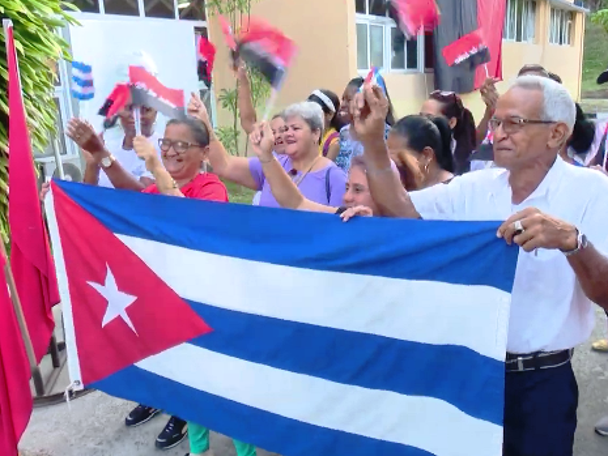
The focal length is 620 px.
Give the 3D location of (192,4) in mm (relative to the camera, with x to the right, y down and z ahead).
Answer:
(-1698, -3435, 9711)

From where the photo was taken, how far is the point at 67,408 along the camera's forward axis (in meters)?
3.83

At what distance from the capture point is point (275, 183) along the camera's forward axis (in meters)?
2.56

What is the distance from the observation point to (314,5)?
9700 millimetres

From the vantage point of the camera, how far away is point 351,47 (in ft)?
31.3

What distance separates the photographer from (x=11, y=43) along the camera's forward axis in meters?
2.89

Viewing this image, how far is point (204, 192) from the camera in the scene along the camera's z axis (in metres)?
3.01

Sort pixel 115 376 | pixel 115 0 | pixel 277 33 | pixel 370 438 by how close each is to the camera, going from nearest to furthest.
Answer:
pixel 370 438 < pixel 115 376 < pixel 277 33 < pixel 115 0

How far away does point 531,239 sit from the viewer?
164 centimetres

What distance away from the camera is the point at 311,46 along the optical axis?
32.4 feet

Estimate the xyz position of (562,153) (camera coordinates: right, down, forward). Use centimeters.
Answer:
(146, -42, 343)

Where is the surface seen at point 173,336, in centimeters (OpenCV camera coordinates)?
(-55, 46, 270)

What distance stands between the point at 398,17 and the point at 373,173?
1.48m

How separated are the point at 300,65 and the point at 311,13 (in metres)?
0.82

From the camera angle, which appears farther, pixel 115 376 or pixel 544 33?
pixel 544 33

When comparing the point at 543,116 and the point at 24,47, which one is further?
the point at 24,47

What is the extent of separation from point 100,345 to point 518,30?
1715 cm

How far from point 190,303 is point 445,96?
8.04ft

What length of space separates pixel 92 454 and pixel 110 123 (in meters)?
2.05

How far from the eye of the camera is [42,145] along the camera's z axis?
541 cm

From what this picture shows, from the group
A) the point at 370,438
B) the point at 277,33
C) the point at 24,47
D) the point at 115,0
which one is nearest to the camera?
the point at 370,438

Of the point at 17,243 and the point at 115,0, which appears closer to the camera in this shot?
the point at 17,243

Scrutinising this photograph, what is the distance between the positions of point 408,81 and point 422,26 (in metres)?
8.96
